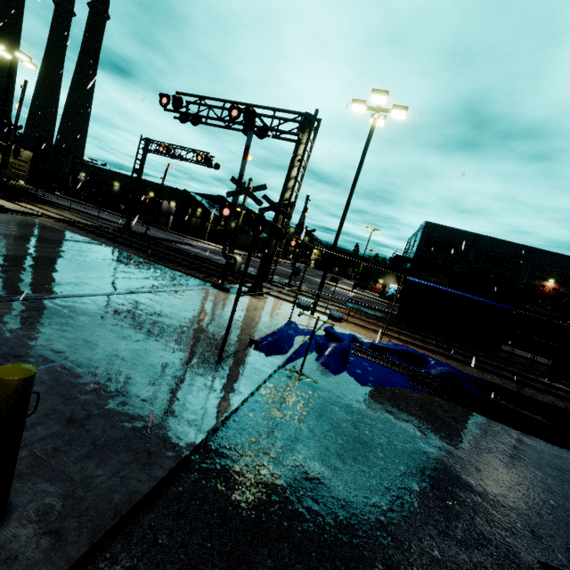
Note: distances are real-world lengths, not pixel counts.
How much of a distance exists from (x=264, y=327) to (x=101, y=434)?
6.22 meters

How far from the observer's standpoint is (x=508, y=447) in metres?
6.31

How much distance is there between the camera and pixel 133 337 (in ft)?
18.7

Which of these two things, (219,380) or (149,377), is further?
(219,380)

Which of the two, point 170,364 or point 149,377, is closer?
point 149,377

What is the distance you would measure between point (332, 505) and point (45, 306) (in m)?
6.37

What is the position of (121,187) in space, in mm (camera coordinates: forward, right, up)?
(57594, -33026, 19708)

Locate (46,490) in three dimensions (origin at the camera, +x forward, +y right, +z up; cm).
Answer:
(241, -201, -174)

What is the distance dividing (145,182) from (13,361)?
200ft

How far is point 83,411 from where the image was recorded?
11.1 feet

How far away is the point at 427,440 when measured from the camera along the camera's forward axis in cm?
552

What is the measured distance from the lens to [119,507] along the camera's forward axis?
246 centimetres

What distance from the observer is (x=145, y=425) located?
348 cm

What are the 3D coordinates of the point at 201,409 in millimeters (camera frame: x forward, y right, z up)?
(4109, -1201, -1791)

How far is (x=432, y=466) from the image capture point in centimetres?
473

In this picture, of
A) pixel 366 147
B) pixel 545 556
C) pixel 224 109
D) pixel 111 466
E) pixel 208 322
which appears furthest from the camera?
pixel 224 109

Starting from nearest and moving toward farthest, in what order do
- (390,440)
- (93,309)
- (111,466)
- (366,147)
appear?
(111,466), (390,440), (93,309), (366,147)

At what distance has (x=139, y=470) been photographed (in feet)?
9.36

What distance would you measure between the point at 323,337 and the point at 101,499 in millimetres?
8167

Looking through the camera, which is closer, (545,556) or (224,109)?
(545,556)

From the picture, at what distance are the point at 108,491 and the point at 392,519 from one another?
10.3ft

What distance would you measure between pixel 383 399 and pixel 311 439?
3.09 metres

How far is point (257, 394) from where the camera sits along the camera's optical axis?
5.29 metres
